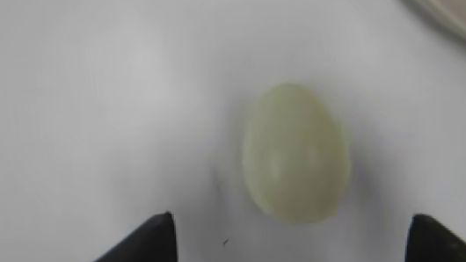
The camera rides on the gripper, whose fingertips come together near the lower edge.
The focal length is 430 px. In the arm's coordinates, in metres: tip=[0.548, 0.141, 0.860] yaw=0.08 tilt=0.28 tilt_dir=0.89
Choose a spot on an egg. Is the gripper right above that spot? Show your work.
Egg: pixel (295, 181)
Going straight down, the gripper lands at: (252, 172)
Error right in the picture ~ 0.013 m
Error up in the picture ~ 0.006 m (measured in the arm's xy plane; from this camera angle, the point appears below the landing spot)
Picture right, in the arm's axes = (cos(yaw), sin(yaw)) = (cos(0.08), sin(0.08)) = (0.997, 0.080)
Picture up, in the arm's axes = (-sin(yaw), cos(yaw)) = (-0.080, 0.997)
Move = error right * picture right + error up * picture up = 0.013 * (0.997, 0.080) + 0.006 * (-0.080, 0.997) = (0.012, 0.007) m
New position = tip + move = (0.548, 0.141) + (0.012, 0.007) = (0.560, 0.148) m
Length of the move = sqrt(0.012**2 + 0.007**2) = 0.014 m
Lined up (within 0.02 m)? 0.014 < 0.02, so yes
